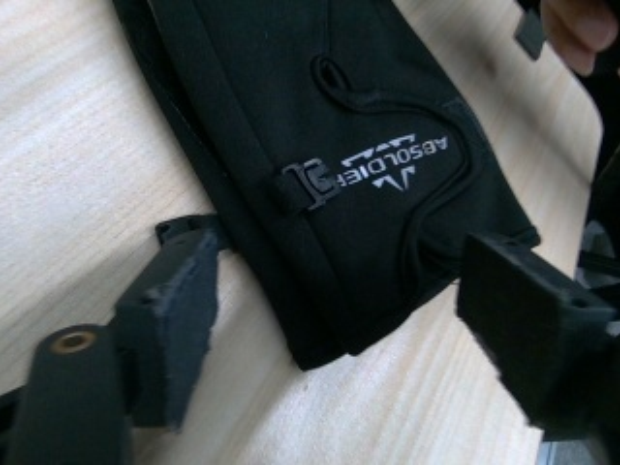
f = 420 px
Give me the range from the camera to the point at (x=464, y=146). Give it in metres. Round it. Close to 0.15 m.
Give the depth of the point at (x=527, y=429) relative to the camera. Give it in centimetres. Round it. It's 16 cm away.
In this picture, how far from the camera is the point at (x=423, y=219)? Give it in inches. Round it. Depth: 5 in.
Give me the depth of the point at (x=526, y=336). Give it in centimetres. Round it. Roughly 8 cm from the viewpoint.
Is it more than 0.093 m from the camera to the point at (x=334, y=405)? Yes
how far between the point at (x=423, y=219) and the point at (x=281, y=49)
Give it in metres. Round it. Close to 0.07 m.
